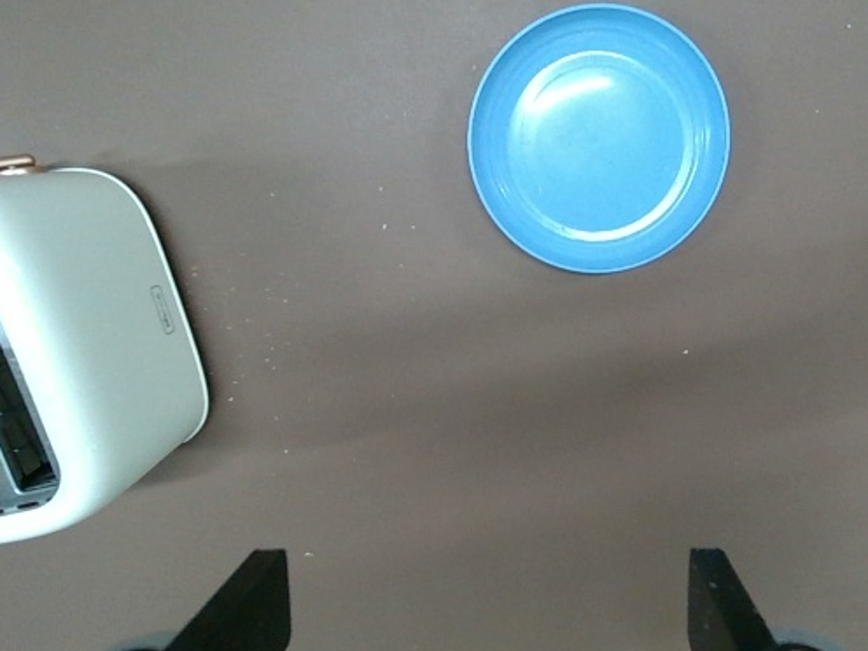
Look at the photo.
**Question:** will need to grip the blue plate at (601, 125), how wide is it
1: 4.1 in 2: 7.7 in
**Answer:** 2

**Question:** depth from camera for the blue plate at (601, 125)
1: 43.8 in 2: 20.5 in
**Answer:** 2

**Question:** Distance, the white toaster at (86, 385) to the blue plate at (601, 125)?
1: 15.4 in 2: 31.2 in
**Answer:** 1

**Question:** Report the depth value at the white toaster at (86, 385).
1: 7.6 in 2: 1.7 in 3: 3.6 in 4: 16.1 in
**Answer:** 4

